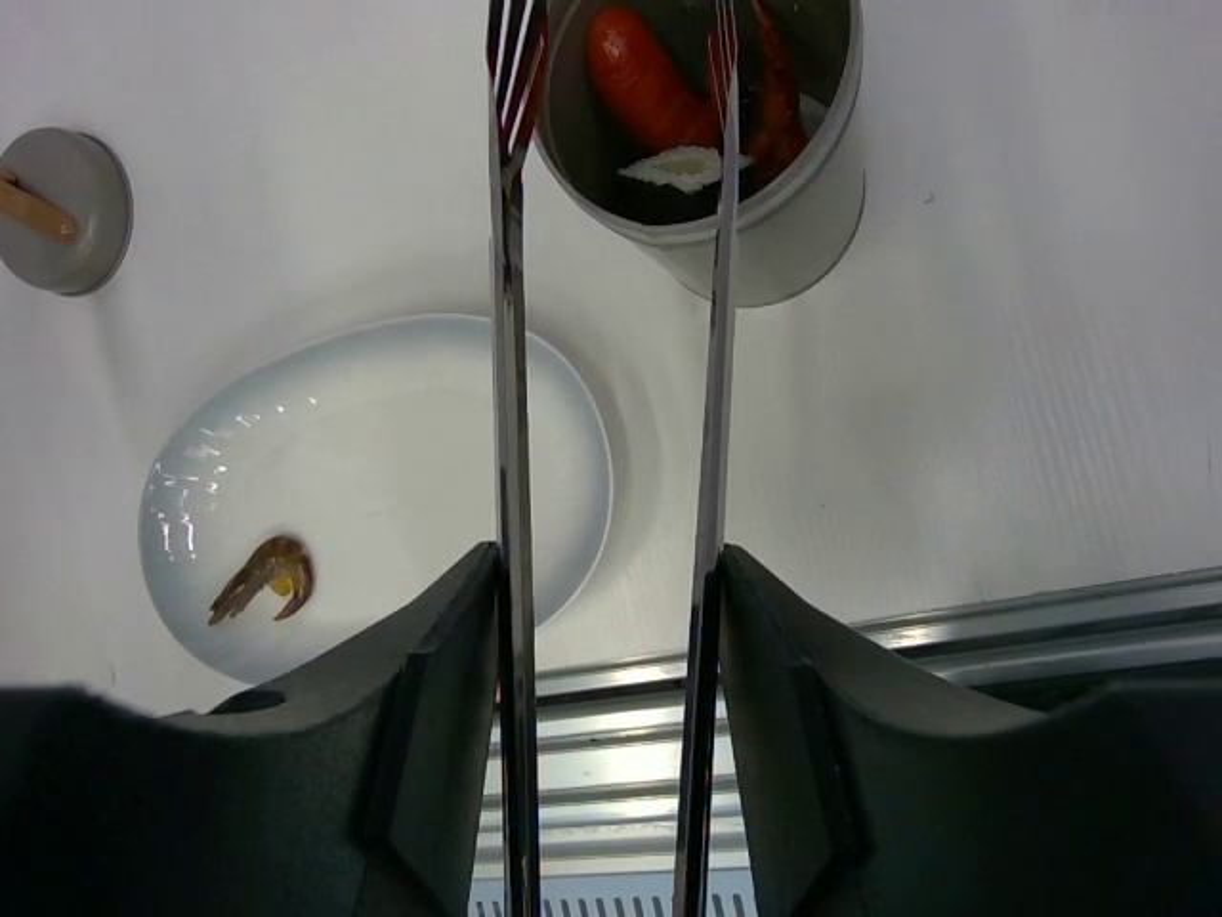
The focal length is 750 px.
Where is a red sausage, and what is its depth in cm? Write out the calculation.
Pixel: (638, 81)
Opposite edges: (616, 114), (675, 66)
Apparent size = sqrt((675 - 616)^2 + (114 - 66)^2) = 76 px
Real size ≈ 2.7 cm
Depth = focal length * real size / apparent size = 750 * 2.7 / 76 = 26.6 cm
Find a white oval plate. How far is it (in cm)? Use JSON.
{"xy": [354, 447], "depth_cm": 43.6}
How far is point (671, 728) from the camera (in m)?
0.392
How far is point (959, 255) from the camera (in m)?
0.336
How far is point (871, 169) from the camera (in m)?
0.345
